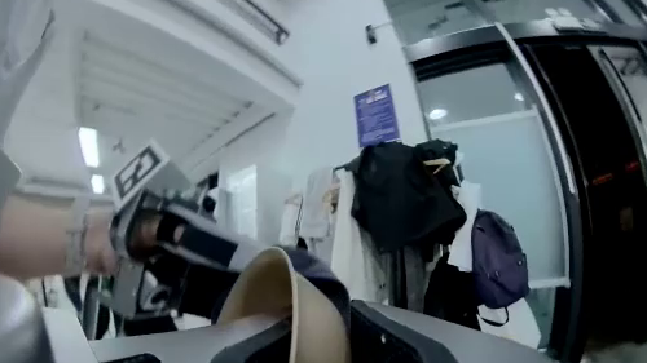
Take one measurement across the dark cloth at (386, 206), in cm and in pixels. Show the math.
Real span: about 37.7 cm
Opposite edges: (359, 222), (437, 179)
Apparent span = sqrt((437 - 359)^2 + (222 - 179)^2) = 89 px
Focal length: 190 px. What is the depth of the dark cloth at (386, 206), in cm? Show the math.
Distance from the camera = focal length * real span / apparent span = 190 * 37.7 / 89 = 80.5 cm
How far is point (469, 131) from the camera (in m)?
1.288
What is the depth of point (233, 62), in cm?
118.4
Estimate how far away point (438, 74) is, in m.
1.463
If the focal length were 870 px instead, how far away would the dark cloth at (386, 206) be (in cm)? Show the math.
Distance from the camera = focal length * real span / apparent span = 870 * 37.7 / 89 = 368.5 cm
